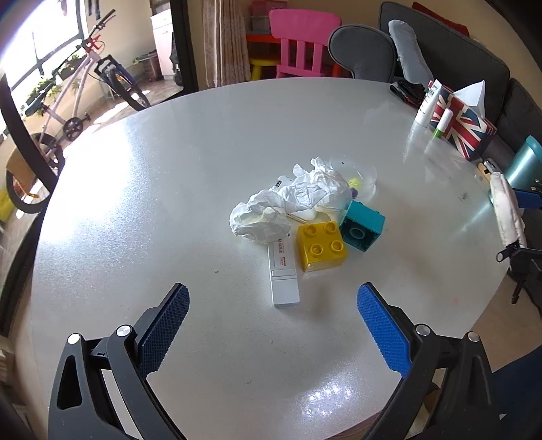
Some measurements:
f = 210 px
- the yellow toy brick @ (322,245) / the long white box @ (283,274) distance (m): 0.036
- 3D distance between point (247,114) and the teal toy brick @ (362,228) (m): 0.241
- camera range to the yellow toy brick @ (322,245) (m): 0.149
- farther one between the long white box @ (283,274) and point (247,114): point (247,114)
